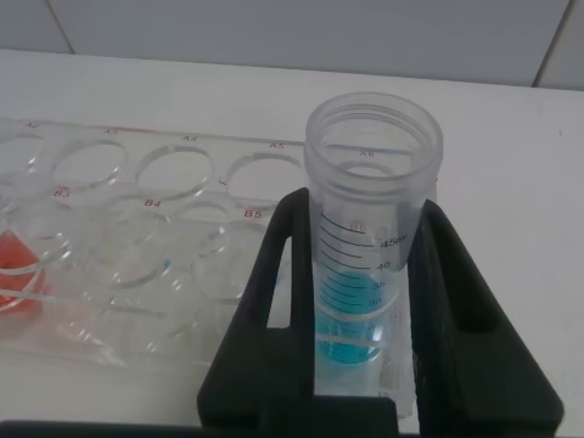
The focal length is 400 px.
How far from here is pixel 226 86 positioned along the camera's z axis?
0.316 meters

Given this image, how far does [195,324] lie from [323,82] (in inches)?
8.49

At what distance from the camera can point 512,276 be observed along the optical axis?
7.55 inches

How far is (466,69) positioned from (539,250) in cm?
16.6

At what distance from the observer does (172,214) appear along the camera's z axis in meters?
0.225

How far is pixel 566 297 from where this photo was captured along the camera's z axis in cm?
18.2

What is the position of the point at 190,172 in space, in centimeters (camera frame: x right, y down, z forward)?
(-6.3, -2.9, 25.5)

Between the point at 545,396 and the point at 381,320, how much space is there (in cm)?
7.8

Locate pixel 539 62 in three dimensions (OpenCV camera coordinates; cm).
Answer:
(18.8, -11.9, 28.4)

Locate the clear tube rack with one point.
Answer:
(97, 243)

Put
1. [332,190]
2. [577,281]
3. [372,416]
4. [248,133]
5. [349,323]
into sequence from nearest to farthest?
[372,416] < [332,190] < [349,323] < [577,281] < [248,133]

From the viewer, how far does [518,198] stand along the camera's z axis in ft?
0.736

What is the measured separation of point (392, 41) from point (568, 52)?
13.0cm

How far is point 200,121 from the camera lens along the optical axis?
29.0 cm

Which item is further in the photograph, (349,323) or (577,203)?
(577,203)

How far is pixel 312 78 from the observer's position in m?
0.318

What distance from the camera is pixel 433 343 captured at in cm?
8.3

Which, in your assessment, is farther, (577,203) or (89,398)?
(577,203)
